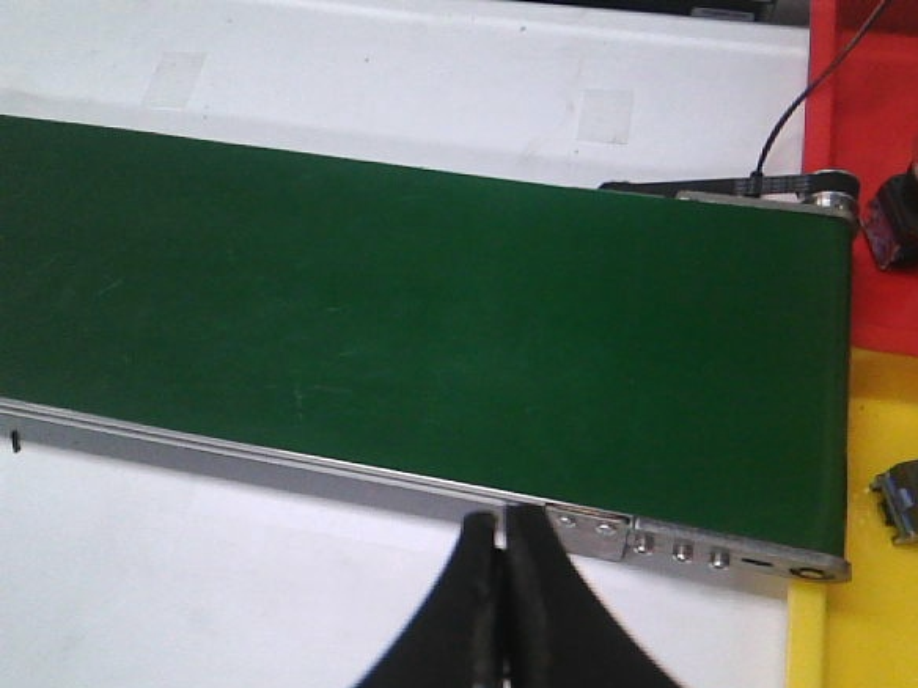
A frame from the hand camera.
**Question:** Are the gripper's fingertips right or left of the yellow tray at (x=896, y=647) from this viewpoint?
**Answer:** left

**Question:** In which vertical direction within the image would the gripper move away from the yellow tray at (x=896, y=647)?
**Answer:** up

